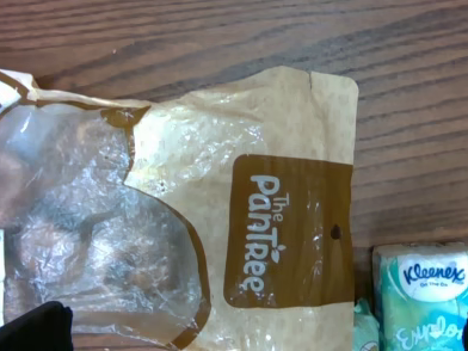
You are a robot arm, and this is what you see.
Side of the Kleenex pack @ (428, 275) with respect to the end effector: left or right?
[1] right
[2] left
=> [1] right
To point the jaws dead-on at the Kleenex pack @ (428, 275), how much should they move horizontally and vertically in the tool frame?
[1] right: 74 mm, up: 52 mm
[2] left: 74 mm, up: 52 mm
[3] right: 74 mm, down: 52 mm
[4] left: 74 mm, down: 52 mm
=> [3] right: 74 mm, down: 52 mm
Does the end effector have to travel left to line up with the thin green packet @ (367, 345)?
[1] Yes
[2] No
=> [2] No
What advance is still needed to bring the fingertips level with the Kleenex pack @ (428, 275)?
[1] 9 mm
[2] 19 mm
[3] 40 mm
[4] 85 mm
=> [4] 85 mm
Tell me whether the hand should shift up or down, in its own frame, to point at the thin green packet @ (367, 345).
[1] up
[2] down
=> [2] down
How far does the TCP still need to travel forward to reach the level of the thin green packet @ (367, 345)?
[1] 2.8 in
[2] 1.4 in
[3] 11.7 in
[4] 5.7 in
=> [1] 2.8 in
